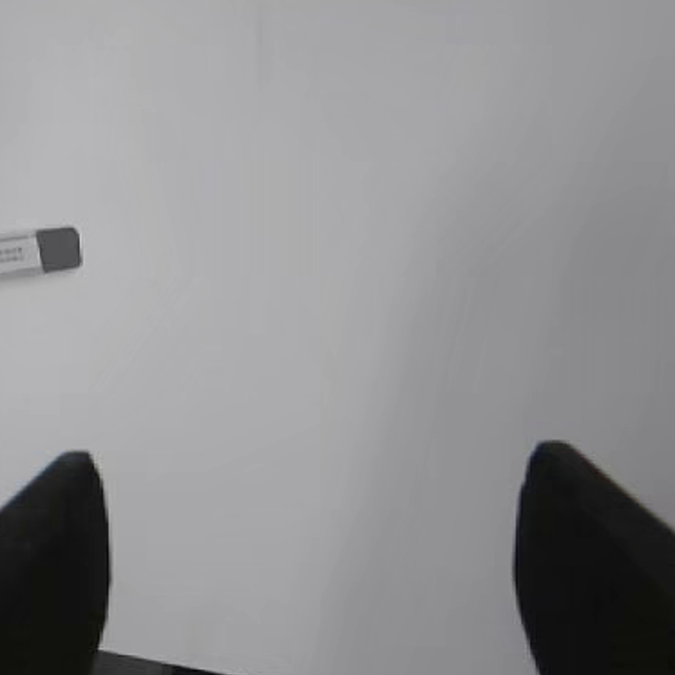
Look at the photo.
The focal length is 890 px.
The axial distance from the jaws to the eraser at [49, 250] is 8.0 in.
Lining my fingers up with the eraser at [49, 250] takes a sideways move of 3.6 in to the left.
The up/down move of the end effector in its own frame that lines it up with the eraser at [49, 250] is 1.3 in down.
